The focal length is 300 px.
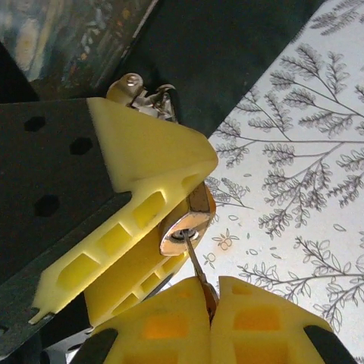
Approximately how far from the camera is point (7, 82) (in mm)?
140

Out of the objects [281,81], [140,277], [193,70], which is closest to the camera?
[140,277]

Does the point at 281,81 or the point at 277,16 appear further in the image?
the point at 281,81

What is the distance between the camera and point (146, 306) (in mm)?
74

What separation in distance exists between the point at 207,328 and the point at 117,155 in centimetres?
4.5

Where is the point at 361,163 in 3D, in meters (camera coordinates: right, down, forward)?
(0.085, -0.009, 0.134)

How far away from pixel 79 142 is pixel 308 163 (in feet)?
0.386

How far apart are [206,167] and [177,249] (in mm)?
32

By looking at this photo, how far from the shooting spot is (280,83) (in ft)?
0.537

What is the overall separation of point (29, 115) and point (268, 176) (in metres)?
0.123

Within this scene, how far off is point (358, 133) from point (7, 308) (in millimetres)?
149

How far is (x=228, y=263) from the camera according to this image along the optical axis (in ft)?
0.593

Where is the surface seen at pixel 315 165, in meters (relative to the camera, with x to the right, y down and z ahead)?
(0.069, -0.008, 0.148)

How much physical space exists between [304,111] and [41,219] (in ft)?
0.452

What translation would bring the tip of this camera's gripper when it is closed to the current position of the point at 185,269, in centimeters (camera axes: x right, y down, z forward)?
(-0.6, 2.5, 11.1)

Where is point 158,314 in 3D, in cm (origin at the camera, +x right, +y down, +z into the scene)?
(-0.6, 3.2, 7.3)

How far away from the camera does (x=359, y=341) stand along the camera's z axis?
0.427 ft

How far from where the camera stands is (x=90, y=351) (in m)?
0.060

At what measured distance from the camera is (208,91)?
15.5 cm

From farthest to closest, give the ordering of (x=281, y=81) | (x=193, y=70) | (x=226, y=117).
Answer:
(x=226, y=117), (x=281, y=81), (x=193, y=70)

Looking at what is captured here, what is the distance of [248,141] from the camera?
0.576 feet

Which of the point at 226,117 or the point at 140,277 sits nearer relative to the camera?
the point at 140,277

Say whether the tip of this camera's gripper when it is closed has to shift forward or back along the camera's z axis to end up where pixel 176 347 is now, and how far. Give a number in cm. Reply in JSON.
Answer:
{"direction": "back", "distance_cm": 3.3}

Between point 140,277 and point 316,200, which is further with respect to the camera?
point 316,200

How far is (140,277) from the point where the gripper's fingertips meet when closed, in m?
0.028

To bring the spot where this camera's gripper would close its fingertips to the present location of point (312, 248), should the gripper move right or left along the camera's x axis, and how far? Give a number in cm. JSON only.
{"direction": "right", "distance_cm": 5.8}

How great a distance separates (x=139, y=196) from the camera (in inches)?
2.89
